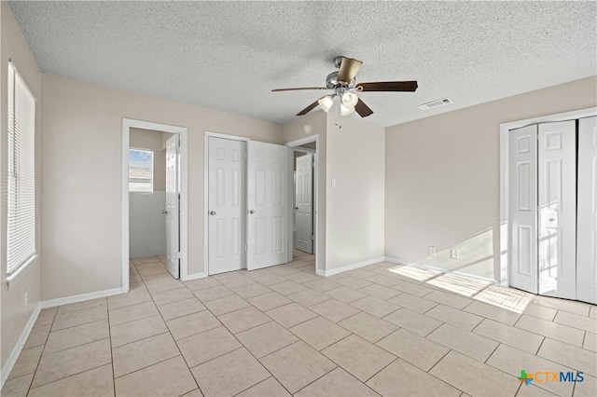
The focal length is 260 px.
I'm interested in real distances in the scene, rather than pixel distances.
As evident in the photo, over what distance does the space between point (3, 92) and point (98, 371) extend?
6.62 feet

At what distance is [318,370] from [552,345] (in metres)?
1.98

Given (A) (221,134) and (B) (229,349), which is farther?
(A) (221,134)

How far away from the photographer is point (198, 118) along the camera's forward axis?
3875 millimetres

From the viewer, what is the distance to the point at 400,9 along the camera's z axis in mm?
1854

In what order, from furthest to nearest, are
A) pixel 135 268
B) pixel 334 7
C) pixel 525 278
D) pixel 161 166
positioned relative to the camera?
1. pixel 161 166
2. pixel 135 268
3. pixel 525 278
4. pixel 334 7

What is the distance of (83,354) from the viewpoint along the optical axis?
201cm

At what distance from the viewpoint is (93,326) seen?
2.44 m

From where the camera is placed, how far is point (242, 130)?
171 inches

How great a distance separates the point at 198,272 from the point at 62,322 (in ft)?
5.16

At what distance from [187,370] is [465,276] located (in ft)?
12.5

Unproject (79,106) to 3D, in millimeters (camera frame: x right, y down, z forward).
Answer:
(-2517, -1057, 3020)

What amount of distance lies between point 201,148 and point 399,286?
3426 millimetres

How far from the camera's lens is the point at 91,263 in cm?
308

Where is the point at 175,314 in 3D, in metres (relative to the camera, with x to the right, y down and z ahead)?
(-1.26, 1.19, 2.69)

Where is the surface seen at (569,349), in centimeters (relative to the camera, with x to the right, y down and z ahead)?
(216, 121, 210)

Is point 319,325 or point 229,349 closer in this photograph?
point 229,349

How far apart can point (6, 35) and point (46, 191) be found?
1593 millimetres

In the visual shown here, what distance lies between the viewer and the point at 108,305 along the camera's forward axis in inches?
115

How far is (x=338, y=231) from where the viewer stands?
4.14 m

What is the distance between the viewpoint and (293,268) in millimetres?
4383

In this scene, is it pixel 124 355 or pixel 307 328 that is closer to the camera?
pixel 124 355

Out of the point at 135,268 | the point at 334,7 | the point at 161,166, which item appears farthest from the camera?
the point at 161,166
